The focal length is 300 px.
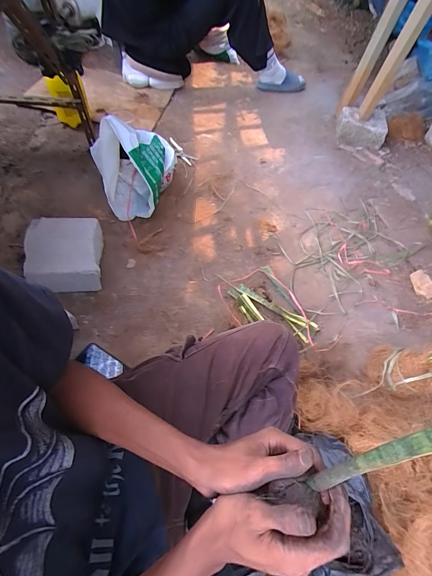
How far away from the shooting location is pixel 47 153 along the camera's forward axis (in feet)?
3.701

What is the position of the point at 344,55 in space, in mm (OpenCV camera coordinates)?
(797, -1439, 1846)

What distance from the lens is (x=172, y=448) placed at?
0.334 meters

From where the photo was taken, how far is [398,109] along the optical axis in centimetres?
149.9

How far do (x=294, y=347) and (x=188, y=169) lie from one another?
0.836 meters

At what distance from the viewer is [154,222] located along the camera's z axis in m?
1.021

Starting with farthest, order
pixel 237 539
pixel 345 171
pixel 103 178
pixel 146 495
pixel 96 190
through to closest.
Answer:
pixel 345 171 → pixel 96 190 → pixel 103 178 → pixel 146 495 → pixel 237 539

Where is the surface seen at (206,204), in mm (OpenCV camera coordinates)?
(-36, -309, 1095)

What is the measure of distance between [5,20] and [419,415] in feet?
7.305

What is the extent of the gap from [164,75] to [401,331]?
144.6cm

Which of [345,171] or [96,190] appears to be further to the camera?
[345,171]

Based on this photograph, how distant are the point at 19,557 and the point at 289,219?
41.63 inches

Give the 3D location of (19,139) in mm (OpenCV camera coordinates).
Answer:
(-779, -590, 1180)

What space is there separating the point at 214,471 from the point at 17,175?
1.164 metres

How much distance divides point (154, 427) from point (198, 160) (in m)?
1.091

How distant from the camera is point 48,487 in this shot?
30.2cm

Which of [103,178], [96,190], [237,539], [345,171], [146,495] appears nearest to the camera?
[237,539]

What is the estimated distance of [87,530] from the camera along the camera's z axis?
1.209 ft

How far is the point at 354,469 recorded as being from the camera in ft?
0.759

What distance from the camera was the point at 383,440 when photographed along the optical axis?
2.050 feet

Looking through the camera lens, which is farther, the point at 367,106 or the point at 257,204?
the point at 367,106

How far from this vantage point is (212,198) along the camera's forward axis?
1107mm
